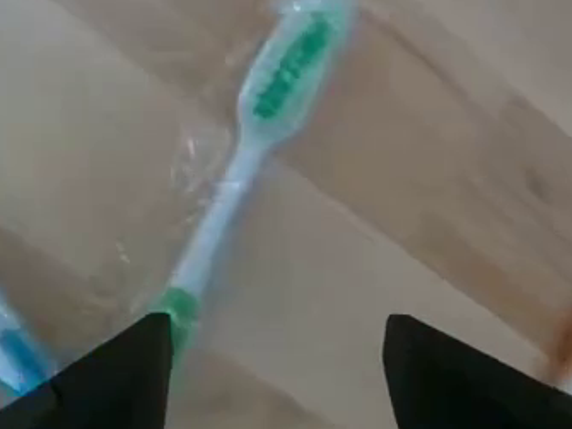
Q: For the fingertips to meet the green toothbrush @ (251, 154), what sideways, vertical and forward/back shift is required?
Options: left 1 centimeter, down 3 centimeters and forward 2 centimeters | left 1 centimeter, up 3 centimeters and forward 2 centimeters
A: left 1 centimeter, up 3 centimeters and forward 2 centimeters
